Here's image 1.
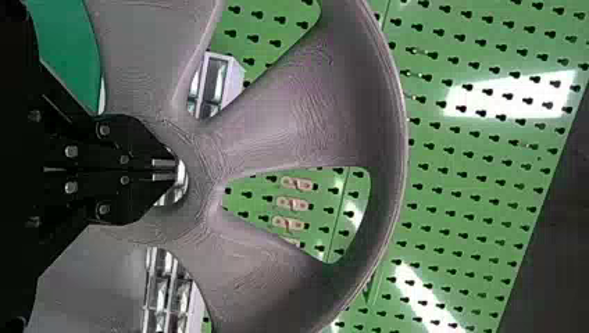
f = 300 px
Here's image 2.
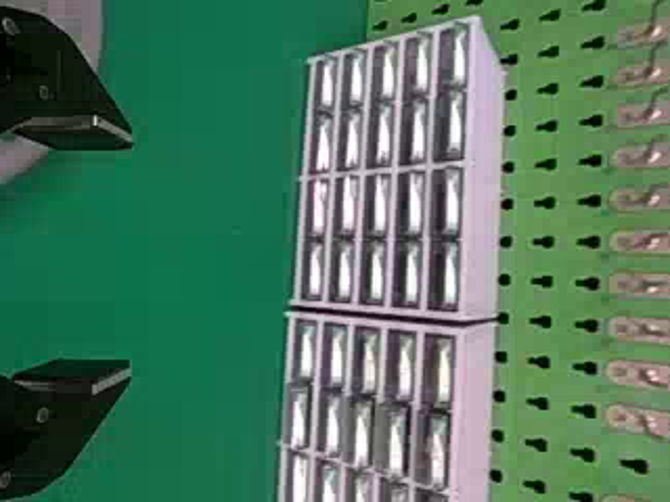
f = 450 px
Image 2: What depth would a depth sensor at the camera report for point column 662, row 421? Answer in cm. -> It's roughly 49.0 cm from the lens.
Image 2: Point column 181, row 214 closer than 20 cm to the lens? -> No
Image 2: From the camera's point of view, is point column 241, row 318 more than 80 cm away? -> No
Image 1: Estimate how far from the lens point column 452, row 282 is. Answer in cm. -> Looks like 77.0 cm.
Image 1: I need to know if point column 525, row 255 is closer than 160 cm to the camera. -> Yes
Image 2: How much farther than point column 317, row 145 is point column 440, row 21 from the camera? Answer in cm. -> 9.4 cm farther.
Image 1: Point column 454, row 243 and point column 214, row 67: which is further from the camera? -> Looks like point column 454, row 243.
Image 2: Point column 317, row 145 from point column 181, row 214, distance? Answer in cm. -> That's roughly 21.5 cm.
